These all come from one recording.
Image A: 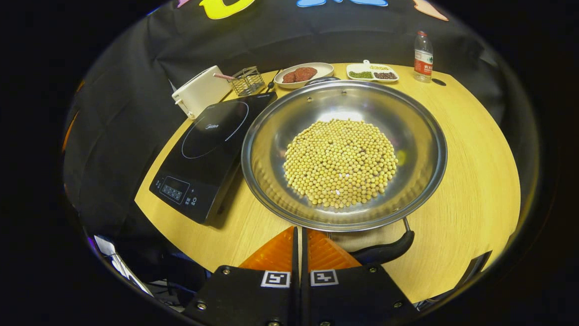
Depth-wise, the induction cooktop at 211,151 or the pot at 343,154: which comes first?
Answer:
pot
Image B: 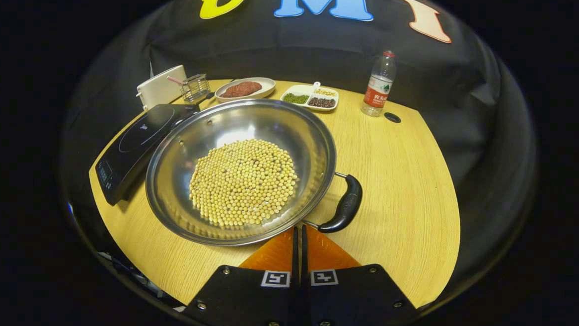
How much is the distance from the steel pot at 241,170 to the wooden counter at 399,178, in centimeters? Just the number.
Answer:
27.7
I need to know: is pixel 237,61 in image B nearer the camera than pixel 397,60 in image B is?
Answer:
no
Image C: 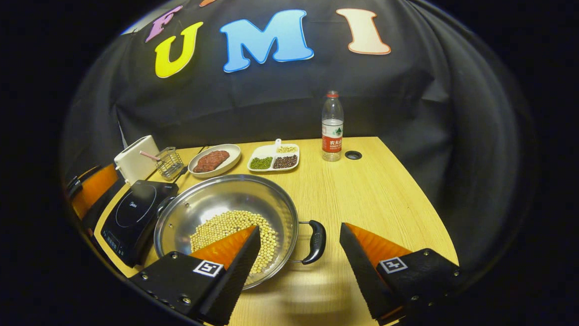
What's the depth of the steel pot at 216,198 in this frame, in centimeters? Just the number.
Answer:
32.2
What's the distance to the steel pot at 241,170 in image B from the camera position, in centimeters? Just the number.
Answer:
23.9
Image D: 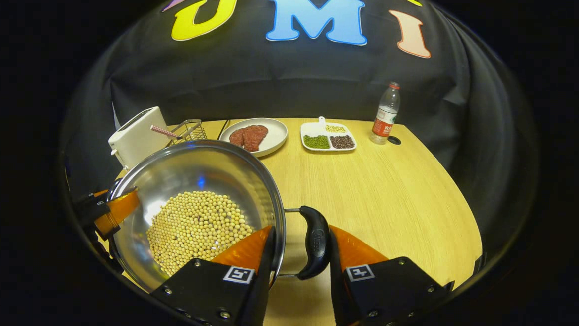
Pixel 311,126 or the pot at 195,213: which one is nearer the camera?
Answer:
pot at 195,213
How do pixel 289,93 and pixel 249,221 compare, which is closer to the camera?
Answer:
pixel 249,221
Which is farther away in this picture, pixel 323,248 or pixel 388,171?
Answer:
pixel 388,171
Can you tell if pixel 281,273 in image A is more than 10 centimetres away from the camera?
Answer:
no
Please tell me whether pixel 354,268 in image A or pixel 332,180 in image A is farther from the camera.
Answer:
pixel 332,180 in image A
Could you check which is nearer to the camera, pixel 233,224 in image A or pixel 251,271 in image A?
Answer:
pixel 251,271 in image A
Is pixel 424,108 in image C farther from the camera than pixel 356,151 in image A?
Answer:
yes
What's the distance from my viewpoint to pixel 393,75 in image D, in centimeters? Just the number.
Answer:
42.6
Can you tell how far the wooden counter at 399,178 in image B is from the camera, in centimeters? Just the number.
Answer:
24.0
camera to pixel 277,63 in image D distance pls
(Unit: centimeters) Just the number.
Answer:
45.3
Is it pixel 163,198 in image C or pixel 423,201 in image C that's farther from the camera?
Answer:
pixel 163,198 in image C
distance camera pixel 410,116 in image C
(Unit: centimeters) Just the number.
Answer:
48.4
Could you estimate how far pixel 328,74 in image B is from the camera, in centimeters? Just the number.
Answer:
49.1
